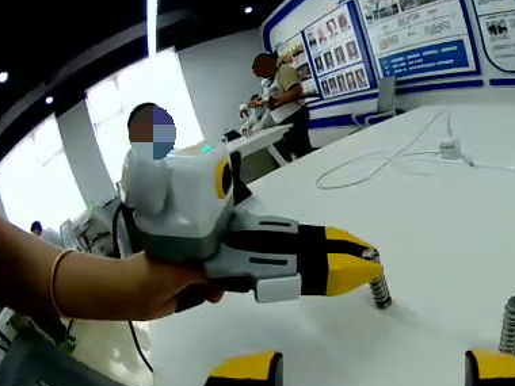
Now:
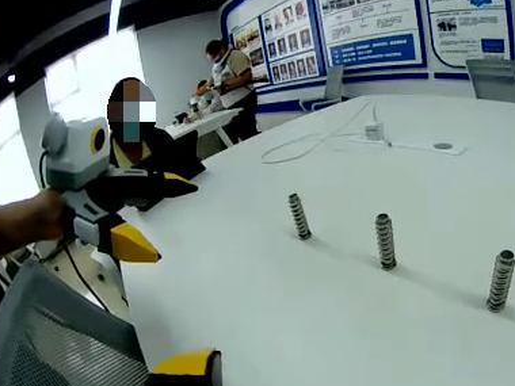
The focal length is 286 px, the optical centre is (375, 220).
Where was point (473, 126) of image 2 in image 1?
out of view
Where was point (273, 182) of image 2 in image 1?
[334, 213]
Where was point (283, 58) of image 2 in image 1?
[332, 72]
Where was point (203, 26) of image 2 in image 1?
[246, 44]
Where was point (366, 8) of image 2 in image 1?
[412, 16]
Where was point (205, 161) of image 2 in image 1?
[251, 185]
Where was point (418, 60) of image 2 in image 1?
[471, 67]
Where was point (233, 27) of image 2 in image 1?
[277, 44]
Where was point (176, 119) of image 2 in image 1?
[225, 137]
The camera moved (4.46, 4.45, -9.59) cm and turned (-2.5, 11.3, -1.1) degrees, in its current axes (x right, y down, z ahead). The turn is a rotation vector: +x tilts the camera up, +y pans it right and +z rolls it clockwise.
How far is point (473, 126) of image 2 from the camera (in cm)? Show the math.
In image 1: out of view, so can't triangulate
Estimated depth: about 66.4 cm
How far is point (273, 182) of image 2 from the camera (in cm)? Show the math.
In image 1: (334, 213)
Lens distortion: too large to triangulate
Estimated depth: about 52.2 cm
